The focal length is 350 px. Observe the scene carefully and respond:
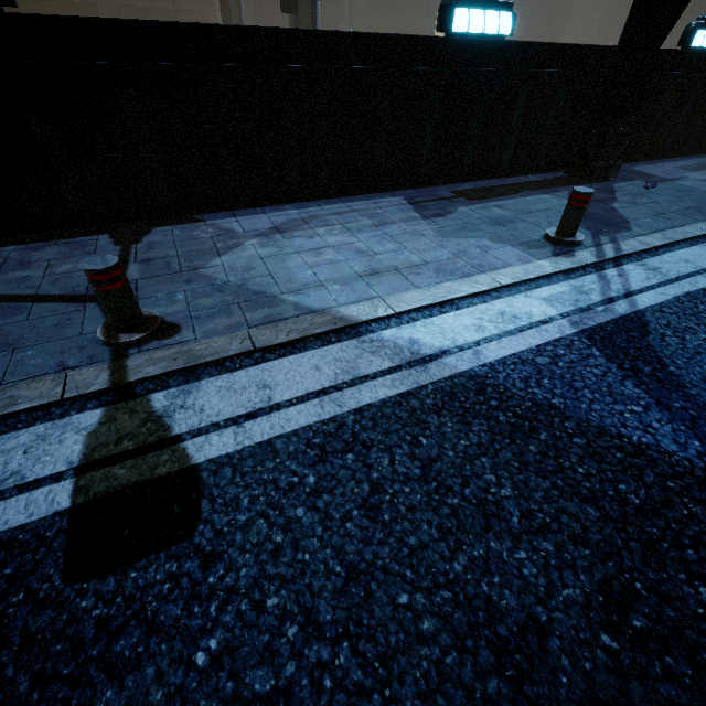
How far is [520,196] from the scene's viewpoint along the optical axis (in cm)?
595

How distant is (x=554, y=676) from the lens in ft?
4.32

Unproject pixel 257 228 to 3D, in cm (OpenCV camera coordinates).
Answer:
(-125, -162, 461)

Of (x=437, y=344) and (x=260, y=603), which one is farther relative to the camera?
(x=437, y=344)

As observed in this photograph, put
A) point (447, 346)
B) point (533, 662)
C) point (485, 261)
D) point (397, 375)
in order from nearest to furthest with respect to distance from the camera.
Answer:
1. point (533, 662)
2. point (397, 375)
3. point (447, 346)
4. point (485, 261)

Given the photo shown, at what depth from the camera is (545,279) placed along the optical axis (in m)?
3.76

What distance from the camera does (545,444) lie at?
212cm

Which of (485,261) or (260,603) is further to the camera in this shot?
(485,261)

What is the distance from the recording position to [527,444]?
211cm

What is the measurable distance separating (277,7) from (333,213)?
55.4 m

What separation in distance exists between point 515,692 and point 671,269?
14.9ft

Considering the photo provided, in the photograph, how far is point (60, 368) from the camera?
252cm

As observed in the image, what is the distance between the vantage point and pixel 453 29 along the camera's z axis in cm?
507

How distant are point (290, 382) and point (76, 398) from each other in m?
1.39

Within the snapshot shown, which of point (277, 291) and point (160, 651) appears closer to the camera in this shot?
point (160, 651)

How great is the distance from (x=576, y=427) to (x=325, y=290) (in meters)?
2.33

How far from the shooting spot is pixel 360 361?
2.65 m

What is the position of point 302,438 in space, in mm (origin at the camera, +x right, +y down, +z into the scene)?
(-300, 510, 2107)

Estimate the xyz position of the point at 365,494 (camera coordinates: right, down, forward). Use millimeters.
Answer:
(66, 741, 1846)

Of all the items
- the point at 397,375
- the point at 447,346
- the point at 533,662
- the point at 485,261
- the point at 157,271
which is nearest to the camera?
the point at 533,662

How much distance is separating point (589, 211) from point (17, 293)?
23.9 feet

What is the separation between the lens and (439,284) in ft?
11.8

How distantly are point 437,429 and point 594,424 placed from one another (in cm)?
101
